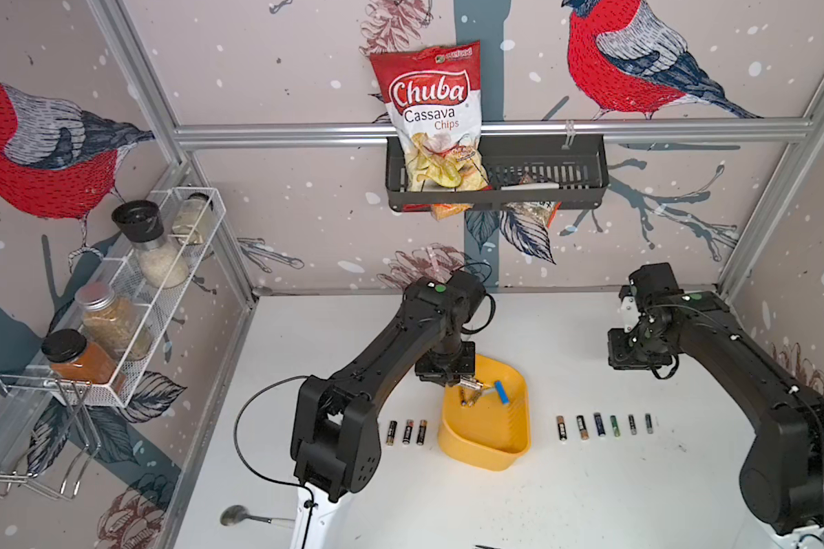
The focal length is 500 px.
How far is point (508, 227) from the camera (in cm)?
117.6
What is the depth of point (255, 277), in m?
1.25
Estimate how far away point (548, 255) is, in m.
1.23
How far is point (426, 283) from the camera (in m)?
0.71
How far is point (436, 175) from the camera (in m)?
0.88
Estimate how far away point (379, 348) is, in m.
0.62
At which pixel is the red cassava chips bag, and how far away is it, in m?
(440, 130), 0.860 m
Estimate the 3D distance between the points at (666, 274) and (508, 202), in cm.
31.8
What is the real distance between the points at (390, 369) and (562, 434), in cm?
48.4
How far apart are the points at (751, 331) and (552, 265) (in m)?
0.49
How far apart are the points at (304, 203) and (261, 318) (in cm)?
30.7
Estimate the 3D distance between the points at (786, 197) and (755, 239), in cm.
11.8
